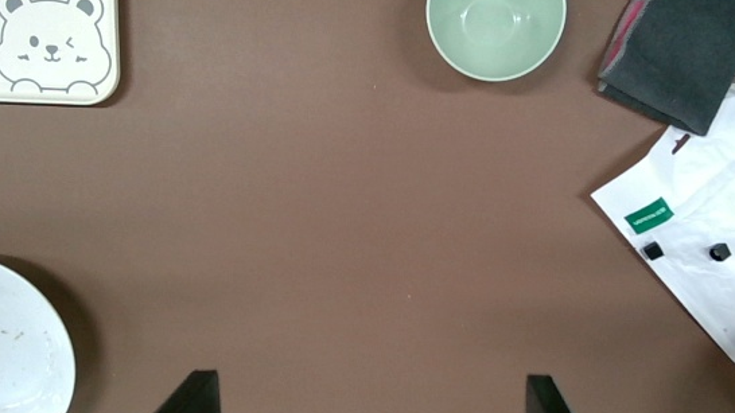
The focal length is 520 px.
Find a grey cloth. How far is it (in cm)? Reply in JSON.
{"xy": [672, 73], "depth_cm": 48.7}
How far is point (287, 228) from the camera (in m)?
0.532
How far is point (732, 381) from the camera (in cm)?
54.4
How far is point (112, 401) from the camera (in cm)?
56.2
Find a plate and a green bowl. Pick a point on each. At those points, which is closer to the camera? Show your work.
Plate: at (26, 363), depth: about 54.8 cm
Green bowl: at (496, 6), depth: about 48.8 cm
Comparison: 48.8 < 54.8
Closer: green bowl
